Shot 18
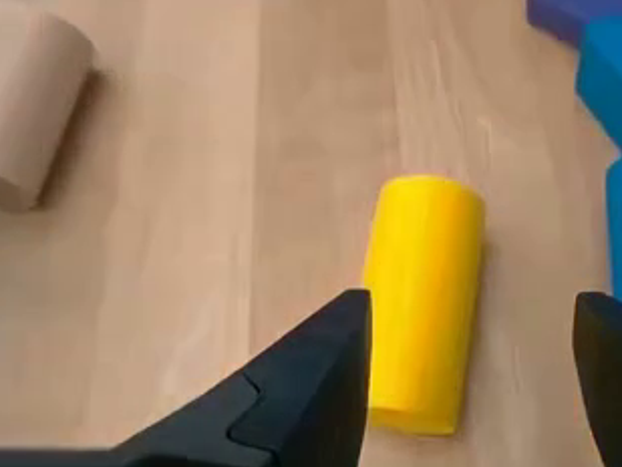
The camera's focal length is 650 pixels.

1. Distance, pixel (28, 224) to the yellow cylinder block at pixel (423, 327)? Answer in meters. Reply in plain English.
Between pixel (28, 224) and the yellow cylinder block at pixel (423, 327), the distance is 0.140 m.
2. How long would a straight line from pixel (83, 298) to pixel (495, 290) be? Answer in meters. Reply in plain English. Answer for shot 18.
A straight line from pixel (83, 298) to pixel (495, 290) would be 0.124 m long.
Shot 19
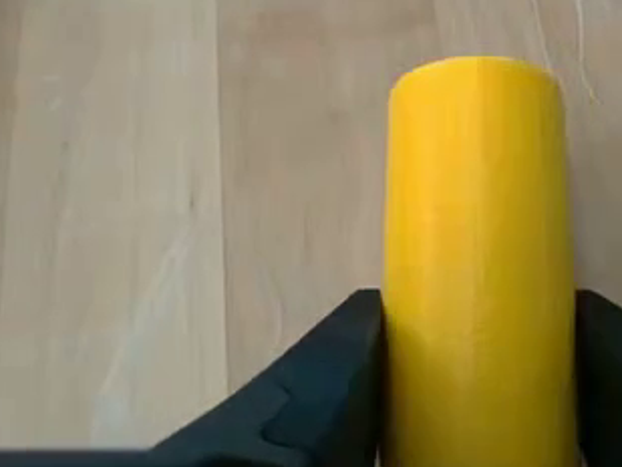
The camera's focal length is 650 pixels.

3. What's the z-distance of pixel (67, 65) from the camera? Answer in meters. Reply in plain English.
The scene depth at pixel (67, 65) is 0.153 m.
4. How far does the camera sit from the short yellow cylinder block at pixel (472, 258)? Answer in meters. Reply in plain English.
The camera sees the short yellow cylinder block at pixel (472, 258) at a depth of 0.089 m.
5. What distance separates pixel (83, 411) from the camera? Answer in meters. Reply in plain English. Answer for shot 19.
The distance from the camera to pixel (83, 411) comes out to 0.129 m.
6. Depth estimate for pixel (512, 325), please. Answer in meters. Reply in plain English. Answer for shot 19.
Pixel (512, 325) lies at roughly 0.086 m from the camera.
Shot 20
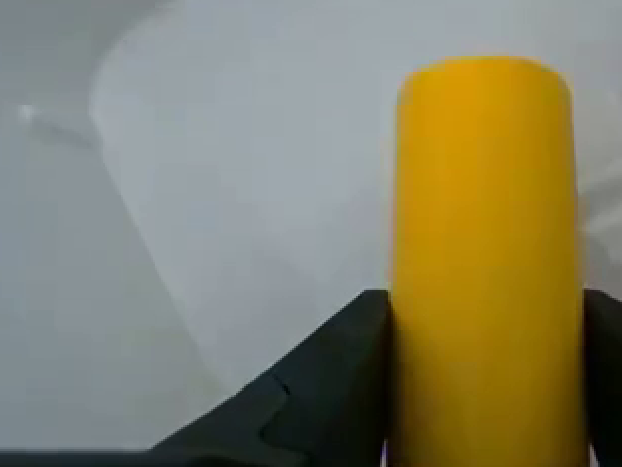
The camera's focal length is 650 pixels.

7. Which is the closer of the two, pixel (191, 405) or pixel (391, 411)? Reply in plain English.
Looking at pixel (191, 405) and pixel (391, 411), the camera sits closer to pixel (391, 411).
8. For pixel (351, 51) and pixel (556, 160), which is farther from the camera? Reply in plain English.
Between pixel (556, 160) and pixel (351, 51), the one that lies farther from the camera is pixel (351, 51).
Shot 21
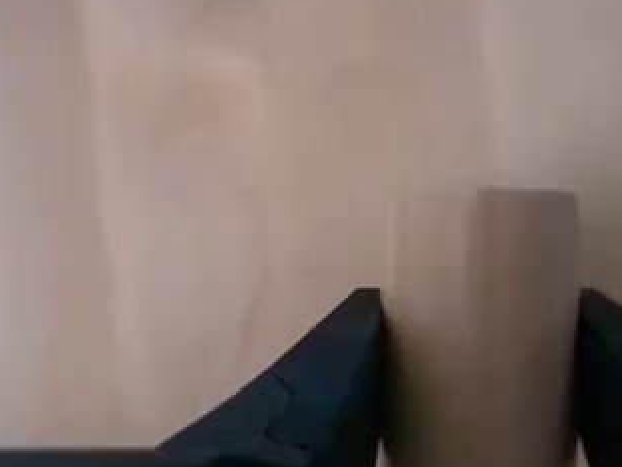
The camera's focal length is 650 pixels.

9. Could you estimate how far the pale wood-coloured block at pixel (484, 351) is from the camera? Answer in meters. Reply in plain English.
Measured from the camera, the pale wood-coloured block at pixel (484, 351) is 0.083 m away.
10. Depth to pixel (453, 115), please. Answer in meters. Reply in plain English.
Along the camera's viewing axis, pixel (453, 115) is 0.131 m out.
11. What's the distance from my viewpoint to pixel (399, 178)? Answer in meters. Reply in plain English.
Pixel (399, 178) has a depth from the camera of 0.136 m.
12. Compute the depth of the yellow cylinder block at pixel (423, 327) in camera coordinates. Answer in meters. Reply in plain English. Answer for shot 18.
The picture puts the yellow cylinder block at pixel (423, 327) at a depth of 0.159 m.
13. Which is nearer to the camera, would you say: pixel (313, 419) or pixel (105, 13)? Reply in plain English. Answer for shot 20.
Of pixel (313, 419) and pixel (105, 13), nearest the camera position is pixel (313, 419).
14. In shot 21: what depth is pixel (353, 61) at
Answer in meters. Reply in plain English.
Seen from the camera, pixel (353, 61) lies at a depth of 0.139 m.
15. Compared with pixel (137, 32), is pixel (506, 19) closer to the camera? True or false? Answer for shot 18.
True
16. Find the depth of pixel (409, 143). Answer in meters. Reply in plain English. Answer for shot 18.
The scene depth at pixel (409, 143) is 0.205 m.
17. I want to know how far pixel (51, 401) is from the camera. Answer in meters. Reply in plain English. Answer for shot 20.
The distance from the camera to pixel (51, 401) comes out to 0.158 m.
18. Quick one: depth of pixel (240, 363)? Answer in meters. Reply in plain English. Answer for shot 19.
Judging by eye, pixel (240, 363) is 0.123 m from the camera.
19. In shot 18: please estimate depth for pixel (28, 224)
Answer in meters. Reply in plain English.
Pixel (28, 224) sits 0.229 m from the camera.
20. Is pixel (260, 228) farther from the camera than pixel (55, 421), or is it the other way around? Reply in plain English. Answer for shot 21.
Checking pixel (260, 228) against pixel (55, 421), the farther from the camera turns out to be pixel (55, 421).
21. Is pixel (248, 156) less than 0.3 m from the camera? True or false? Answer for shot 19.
True
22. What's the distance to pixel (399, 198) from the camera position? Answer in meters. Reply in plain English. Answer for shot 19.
The camera sees pixel (399, 198) at a depth of 0.099 m.
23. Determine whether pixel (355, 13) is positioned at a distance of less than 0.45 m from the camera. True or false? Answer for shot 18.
True
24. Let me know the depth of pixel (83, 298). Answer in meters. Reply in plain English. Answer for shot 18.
Along the camera's viewing axis, pixel (83, 298) is 0.211 m out.
